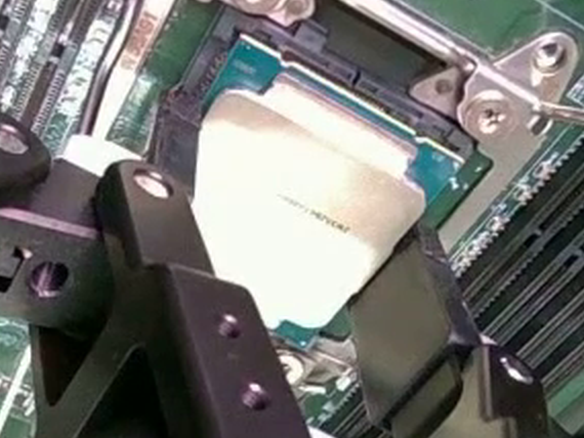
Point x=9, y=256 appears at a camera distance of 10 cm.
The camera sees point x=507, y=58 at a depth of 14 cm.
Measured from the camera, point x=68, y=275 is 11 cm away.
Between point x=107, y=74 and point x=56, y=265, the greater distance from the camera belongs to point x=107, y=74.
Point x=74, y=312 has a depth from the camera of 11 cm.
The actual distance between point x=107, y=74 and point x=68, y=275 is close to 5 cm.
